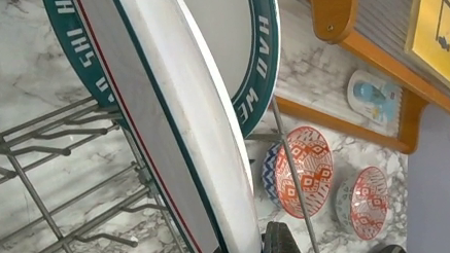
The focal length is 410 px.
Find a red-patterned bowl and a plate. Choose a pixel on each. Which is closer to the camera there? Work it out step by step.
Red-patterned bowl: at (361, 197), depth: about 70.1 cm
Plate: at (163, 76), depth: about 8.3 cm
Compare the depths: 8.3 < 70.1
Closer: plate
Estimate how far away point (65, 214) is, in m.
0.35
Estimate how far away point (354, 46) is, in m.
0.39
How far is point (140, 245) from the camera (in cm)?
41.1
